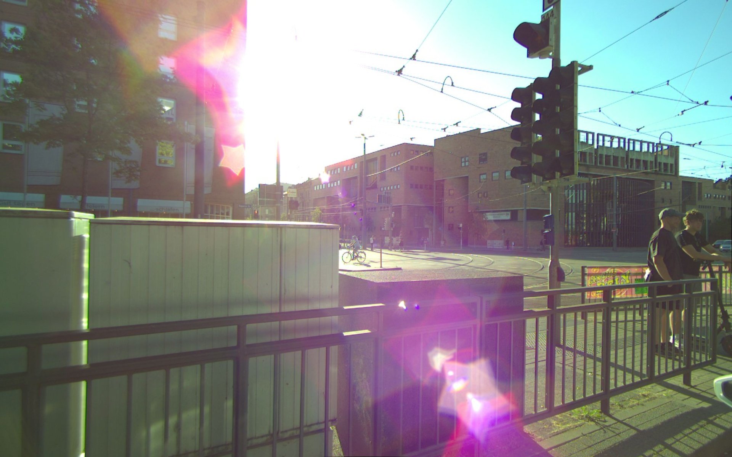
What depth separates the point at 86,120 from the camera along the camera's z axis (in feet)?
40.1

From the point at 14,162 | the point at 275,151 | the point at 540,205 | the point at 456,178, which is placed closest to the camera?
the point at 14,162

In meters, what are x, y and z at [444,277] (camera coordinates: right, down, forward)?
(2.80, 1.64, 13.82)

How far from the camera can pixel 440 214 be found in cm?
6916

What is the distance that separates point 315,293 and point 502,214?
60929 mm

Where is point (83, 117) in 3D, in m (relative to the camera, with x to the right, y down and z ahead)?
(-8.84, -3.39, 11.64)

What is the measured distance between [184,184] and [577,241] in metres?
63.9

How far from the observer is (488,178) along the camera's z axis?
67.4 metres

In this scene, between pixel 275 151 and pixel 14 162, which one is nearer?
pixel 14 162

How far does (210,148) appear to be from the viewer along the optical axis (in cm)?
2655

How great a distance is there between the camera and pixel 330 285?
37.6 ft

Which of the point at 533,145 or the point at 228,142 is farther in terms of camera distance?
the point at 228,142

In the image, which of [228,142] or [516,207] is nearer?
[228,142]

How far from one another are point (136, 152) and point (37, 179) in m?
4.45

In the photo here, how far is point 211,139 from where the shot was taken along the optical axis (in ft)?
73.1

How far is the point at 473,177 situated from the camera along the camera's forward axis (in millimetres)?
69846

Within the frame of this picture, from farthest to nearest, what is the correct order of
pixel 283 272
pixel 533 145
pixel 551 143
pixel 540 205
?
pixel 540 205 → pixel 283 272 → pixel 533 145 → pixel 551 143

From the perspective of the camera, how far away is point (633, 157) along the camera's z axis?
242 feet

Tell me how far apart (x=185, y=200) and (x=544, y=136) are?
83.8 feet

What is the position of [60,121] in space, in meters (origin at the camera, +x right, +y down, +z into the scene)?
(-9.81, -3.35, 11.94)

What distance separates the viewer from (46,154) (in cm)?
1848

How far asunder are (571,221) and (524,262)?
1986 inches

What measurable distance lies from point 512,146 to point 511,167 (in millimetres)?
285
